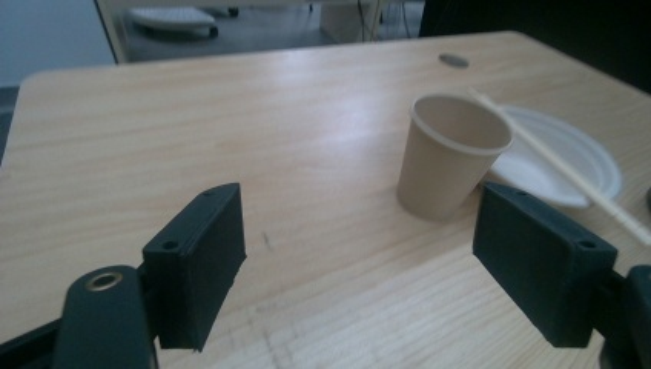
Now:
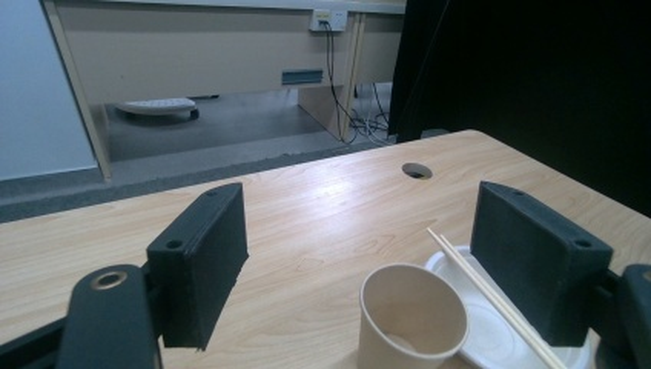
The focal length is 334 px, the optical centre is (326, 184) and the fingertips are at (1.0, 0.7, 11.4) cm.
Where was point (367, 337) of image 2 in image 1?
[415, 145]
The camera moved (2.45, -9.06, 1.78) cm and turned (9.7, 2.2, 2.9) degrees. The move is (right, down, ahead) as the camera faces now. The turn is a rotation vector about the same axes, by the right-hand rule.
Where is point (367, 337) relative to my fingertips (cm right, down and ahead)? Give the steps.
Same point in image 1: (415, 145)
Lens distortion: small
With the camera's turn undone = (415, 145) rotated by (-9.7, -2.2, -2.9) degrees = (400, 198)
Disparity in y = 198 - 337 = -139 px
Pixels from centre = 198 - 184 = 14 px
Depth = (focal length * move down - pixels from centre * move ahead) / disparity = (334 * (-9.06) - 14 * 1.78) / (-139) = (-3026.04 - 24.92) / (-139) = -3050.96 / (-139) = 21.9 cm
Right of the camera = (x - centre x) * depth / focal length = (367 - 326) * 21.9 / 334 = 2.7 cm
Down from the camera = (y - centre y) * depth / focal length = (337 - 184) * 21.9 / 334 = 10.0 cm
Offset = (right, down, depth) - fingertips = (2.7, 10.0, 21.9) - (1.0, 0.7, 11.4) = (1.7, 9.3, 10.5) cm
Between the fingers? no
